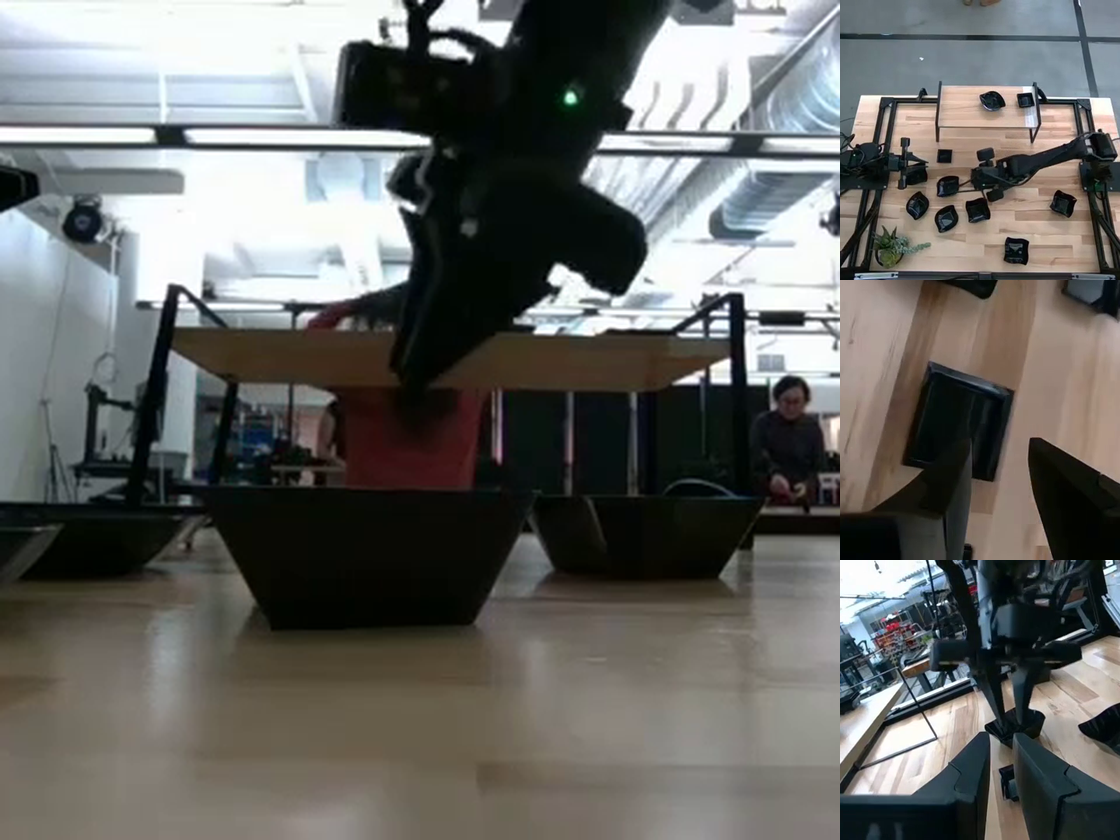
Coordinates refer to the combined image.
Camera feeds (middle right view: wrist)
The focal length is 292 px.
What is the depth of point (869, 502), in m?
0.170
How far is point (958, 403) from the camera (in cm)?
19.3
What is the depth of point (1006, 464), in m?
0.210
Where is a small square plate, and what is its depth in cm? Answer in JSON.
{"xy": [957, 420], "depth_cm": 19.2}
